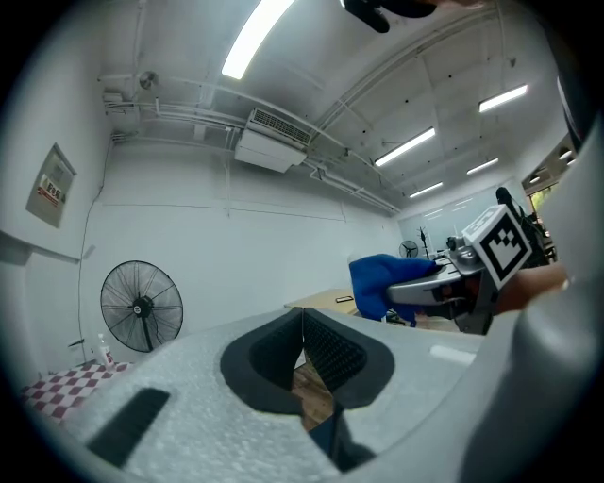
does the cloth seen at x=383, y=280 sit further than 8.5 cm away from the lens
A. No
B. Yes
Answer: B
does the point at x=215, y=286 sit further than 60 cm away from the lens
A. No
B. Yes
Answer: B
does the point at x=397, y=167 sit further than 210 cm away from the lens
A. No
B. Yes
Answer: B
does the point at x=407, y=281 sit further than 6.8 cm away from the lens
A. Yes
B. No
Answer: A
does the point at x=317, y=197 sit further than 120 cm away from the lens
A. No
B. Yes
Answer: B
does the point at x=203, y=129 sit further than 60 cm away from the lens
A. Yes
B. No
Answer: A
